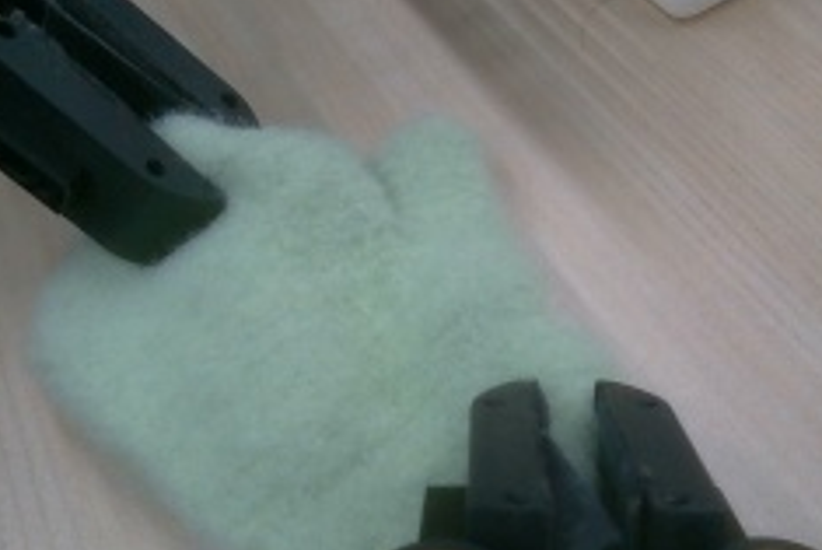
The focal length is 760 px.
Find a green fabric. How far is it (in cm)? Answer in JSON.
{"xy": [267, 366], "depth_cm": 10.6}
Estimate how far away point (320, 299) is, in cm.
10.6
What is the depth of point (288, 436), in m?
0.098
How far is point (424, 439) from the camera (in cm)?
9.7
